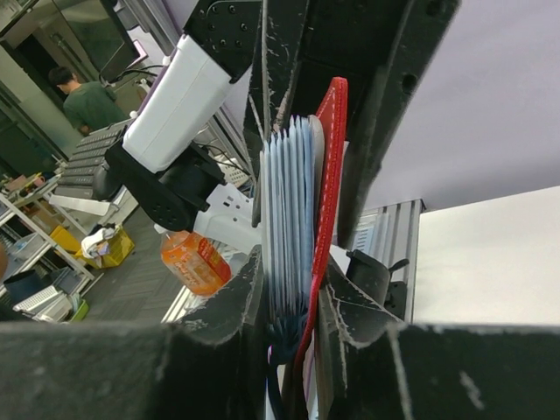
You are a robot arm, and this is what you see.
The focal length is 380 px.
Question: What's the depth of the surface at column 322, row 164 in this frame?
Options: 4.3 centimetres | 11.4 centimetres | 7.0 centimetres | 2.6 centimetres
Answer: 11.4 centimetres

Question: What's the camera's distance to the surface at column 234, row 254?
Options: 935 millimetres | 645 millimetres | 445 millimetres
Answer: 935 millimetres

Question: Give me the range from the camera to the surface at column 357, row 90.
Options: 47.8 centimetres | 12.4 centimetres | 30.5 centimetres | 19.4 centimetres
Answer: 19.4 centimetres

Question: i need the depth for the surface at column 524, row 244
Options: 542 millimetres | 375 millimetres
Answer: 542 millimetres

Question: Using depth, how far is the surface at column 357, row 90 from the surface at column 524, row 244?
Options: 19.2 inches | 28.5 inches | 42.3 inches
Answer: 19.2 inches

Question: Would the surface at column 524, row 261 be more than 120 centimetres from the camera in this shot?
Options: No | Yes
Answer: No

